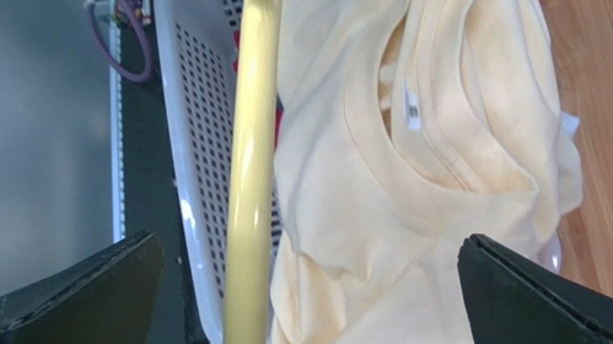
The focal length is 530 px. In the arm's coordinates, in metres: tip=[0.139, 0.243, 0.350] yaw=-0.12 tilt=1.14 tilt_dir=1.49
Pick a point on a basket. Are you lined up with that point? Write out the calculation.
Basket: pixel (197, 6)
Spot straight below the gripper: (332, 285)
Offset right in the picture ≈ -0.127 m
Offset up in the picture ≈ 0.262 m
Picture right, in the arm's axes = (cos(yaw), sin(yaw)) = (cos(-0.12), sin(-0.12)) = (0.993, -0.120)
Picture up, in the arm's axes = (-sin(yaw), cos(yaw)) = (0.120, 0.993)
Move = offset right × picture right + offset up × picture up = -0.127 × (0.993, -0.120) + 0.262 × (0.120, 0.993) = (-0.095, 0.275) m
Goal = tip + move = (0.139, 0.243) + (-0.095, 0.275) = (0.044, 0.518) m
Distance to move = √((-0.095)² + 0.275²) = 0.291 m
Lined up (within 0.02 m)? 0.291 ≥ 0.02, so no
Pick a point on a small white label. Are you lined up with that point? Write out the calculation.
Small white label: pixel (408, 95)
Spot straight below the gripper: (332, 285)
Offset right in the picture ≈ 0.047 m
Offset up in the picture ≈ 0.109 m
Picture right, in the arm's axes = (cos(yaw), sin(yaw)) = (cos(-0.12), sin(-0.12)) = (0.993, -0.120)
Picture up, in the arm's axes = (-sin(yaw), cos(yaw)) = (0.120, 0.993)
Move = offset right × picture right + offset up × picture up = 0.047 × (0.993, -0.120) + 0.109 × (0.120, 0.993) = (0.060, 0.103) m
Goal = tip + move = (0.139, 0.243) + (0.060, 0.103) = (0.199, 0.346) m
Distance to move = √(0.060² + 0.103²) = 0.119 m
Lined up (within 0.02 m)? 0.119 ≥ 0.02, so no
